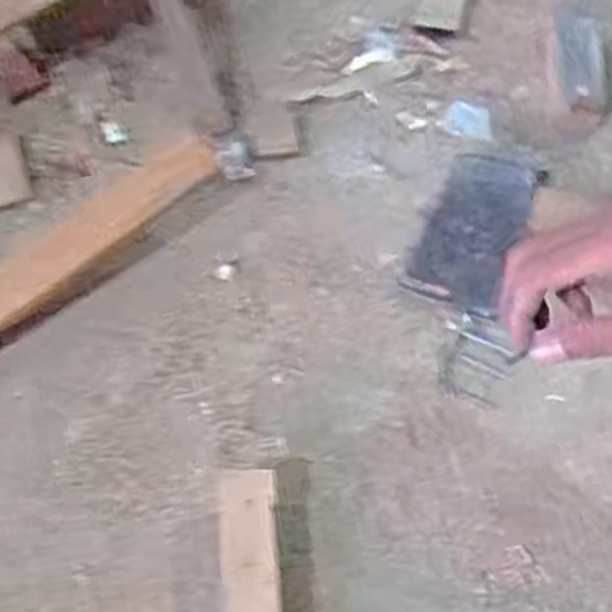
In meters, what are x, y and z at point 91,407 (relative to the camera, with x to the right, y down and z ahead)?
(-0.131, 0.062, 0.544)

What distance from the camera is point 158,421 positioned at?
53.7cm

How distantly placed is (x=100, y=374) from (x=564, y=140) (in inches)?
14.66

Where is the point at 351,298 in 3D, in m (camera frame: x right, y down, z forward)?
(0.030, -0.005, 0.594)

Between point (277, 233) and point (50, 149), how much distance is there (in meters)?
0.180

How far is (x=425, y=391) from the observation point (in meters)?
0.552

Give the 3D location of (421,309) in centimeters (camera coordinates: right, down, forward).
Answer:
(7.4, 0.2, 58.7)

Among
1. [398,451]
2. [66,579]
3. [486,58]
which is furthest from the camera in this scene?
[486,58]

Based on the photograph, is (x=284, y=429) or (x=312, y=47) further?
(x=312, y=47)

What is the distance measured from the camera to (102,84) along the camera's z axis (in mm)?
692

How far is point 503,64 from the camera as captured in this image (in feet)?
2.351

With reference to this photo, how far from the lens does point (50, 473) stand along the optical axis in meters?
0.513

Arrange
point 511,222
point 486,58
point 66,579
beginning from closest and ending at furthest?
point 66,579, point 511,222, point 486,58

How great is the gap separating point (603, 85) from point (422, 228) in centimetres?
18.1

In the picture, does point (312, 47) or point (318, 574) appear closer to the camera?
point (318, 574)

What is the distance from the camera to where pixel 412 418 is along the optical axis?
541mm

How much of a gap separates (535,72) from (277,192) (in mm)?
232

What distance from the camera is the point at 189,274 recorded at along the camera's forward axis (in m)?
0.597

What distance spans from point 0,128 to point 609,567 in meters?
0.508

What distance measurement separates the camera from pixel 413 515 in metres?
0.506

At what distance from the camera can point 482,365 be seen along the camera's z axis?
22.17 inches

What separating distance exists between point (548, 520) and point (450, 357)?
4.54 inches

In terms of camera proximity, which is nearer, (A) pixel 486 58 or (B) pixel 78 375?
(B) pixel 78 375
